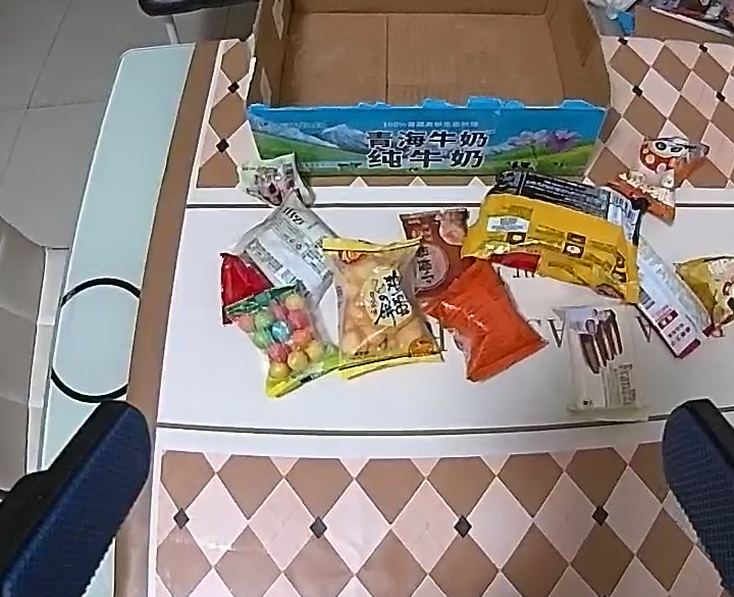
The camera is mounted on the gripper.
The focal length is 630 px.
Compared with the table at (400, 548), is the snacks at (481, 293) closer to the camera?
no
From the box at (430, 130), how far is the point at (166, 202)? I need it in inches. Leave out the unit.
11.0
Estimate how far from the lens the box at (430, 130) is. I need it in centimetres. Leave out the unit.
54.3
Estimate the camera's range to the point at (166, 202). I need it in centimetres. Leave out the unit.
61.6
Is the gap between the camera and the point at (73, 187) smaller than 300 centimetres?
yes
